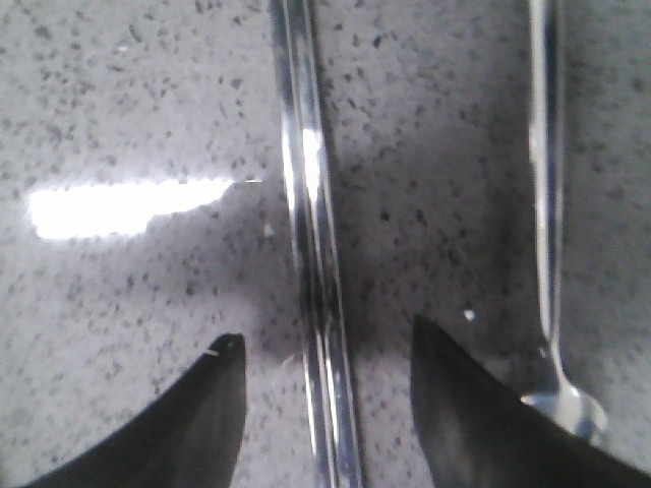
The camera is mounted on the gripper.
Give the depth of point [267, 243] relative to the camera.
130 millimetres
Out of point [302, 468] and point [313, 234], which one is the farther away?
point [302, 468]
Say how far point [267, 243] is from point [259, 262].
6 millimetres
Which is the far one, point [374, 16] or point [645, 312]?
point [645, 312]
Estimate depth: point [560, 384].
143 millimetres
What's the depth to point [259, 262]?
132 millimetres
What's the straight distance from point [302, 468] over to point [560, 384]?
79 millimetres
